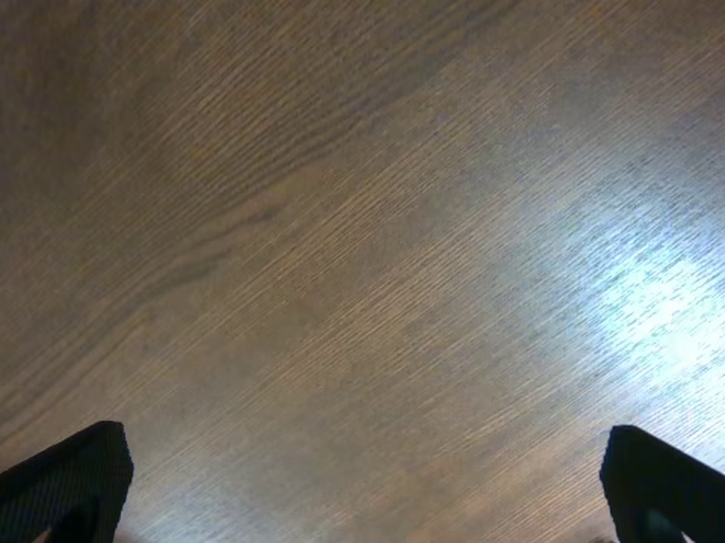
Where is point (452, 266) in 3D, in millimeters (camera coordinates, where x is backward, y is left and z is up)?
(-278, -51, 3)

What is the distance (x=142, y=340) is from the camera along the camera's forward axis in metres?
0.288

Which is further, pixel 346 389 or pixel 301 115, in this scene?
pixel 346 389

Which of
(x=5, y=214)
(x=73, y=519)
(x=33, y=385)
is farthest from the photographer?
(x=33, y=385)

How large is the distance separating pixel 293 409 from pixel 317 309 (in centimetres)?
6.8

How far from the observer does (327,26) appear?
0.241m

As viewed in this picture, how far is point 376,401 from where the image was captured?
30.2 centimetres

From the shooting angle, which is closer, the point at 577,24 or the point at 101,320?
the point at 577,24

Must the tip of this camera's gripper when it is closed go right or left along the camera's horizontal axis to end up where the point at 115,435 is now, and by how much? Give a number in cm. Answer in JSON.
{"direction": "left", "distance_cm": 4.7}

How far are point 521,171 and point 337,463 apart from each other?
211 mm

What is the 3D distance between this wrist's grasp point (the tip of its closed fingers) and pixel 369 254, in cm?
18.5

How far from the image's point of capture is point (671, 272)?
11.03 inches

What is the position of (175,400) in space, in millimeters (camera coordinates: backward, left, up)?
(-300, 114, -79)

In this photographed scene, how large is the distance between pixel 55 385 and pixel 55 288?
63mm

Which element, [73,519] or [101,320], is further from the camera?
[101,320]

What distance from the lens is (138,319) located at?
0.933 feet

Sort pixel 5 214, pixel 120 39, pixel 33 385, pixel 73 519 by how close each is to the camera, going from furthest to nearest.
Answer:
1. pixel 33 385
2. pixel 5 214
3. pixel 120 39
4. pixel 73 519

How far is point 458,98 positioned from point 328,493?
25.6 cm

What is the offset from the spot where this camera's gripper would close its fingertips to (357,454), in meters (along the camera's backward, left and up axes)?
(-0.217, 0.004, -0.083)

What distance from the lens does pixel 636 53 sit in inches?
9.71

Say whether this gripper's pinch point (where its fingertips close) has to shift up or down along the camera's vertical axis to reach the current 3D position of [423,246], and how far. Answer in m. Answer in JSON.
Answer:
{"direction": "up", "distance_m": 0.048}

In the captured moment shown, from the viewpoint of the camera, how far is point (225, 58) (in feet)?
0.804

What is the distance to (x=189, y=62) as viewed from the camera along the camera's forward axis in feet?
0.806

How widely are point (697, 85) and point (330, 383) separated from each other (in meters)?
0.259

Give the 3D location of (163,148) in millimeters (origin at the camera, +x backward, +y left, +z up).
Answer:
(-257, 104, 65)

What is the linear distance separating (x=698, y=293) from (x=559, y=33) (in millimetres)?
170

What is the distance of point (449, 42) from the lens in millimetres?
244
